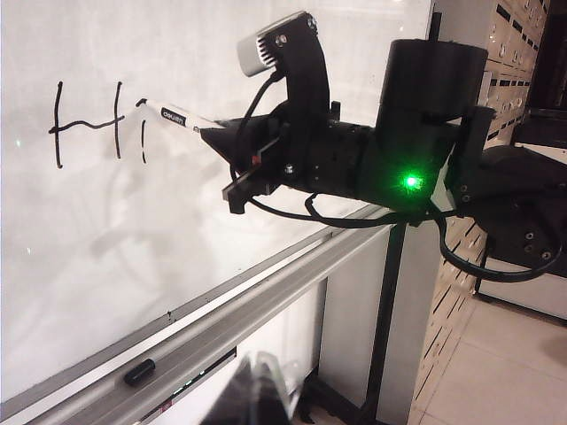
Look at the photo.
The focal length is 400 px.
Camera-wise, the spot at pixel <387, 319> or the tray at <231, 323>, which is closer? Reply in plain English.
For the spot at pixel <387, 319> versus the tray at <231, 323>, closer to the camera is the tray at <231, 323>.

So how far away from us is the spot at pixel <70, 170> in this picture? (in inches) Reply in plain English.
The distance between the lens and the spot at pixel <70, 170> is 13.8 in.

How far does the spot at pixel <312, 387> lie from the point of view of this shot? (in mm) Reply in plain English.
Seen from the camera, the spot at pixel <312, 387> lies at a depth of 1587 mm.

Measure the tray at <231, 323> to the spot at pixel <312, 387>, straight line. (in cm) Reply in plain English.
Straight-line distance, the tray at <231, 323> to the spot at pixel <312, 387>: 117.8 cm.

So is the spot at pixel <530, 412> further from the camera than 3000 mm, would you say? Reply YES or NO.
NO

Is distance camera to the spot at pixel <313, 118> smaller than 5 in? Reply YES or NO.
NO

